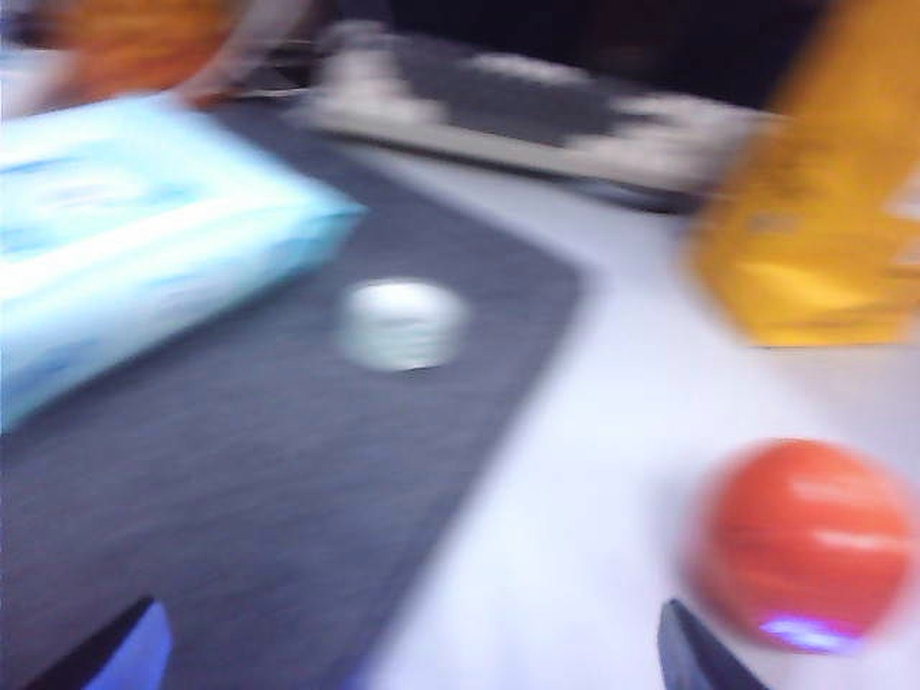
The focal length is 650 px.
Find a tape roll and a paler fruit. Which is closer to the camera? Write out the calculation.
Tape roll: at (403, 321), depth ≈ 28.1 cm
Paler fruit: at (805, 541), depth ≈ 21.4 cm
Depths: 21.4 < 28.1
Closer: paler fruit
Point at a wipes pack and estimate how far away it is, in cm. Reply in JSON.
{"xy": [144, 243], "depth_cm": 23.8}
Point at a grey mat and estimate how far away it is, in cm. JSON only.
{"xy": [288, 475], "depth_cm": 22.6}
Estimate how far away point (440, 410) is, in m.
0.269
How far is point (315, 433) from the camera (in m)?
0.243
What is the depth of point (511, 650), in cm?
22.4
